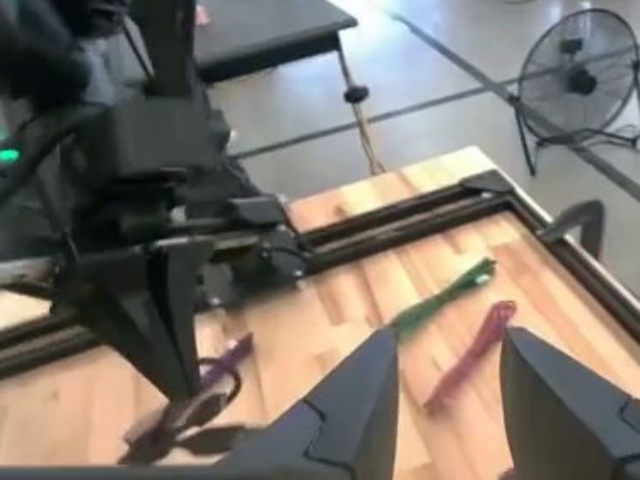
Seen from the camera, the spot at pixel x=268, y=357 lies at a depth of 0.640 m.
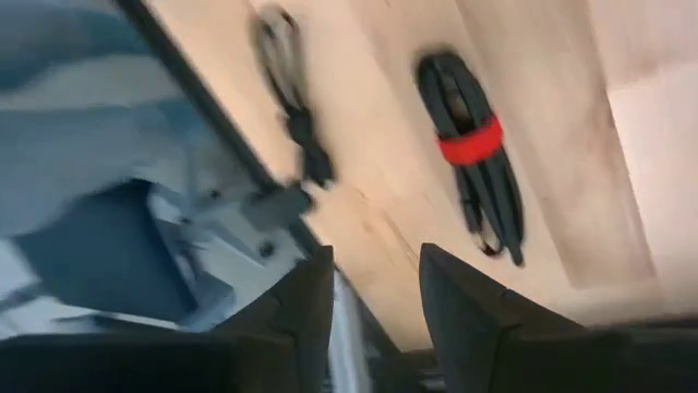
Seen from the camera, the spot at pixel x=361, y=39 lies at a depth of 0.177 m.
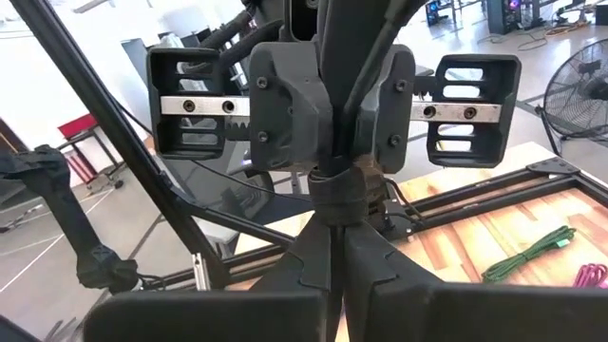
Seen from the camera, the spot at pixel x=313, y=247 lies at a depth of 0.077 m.
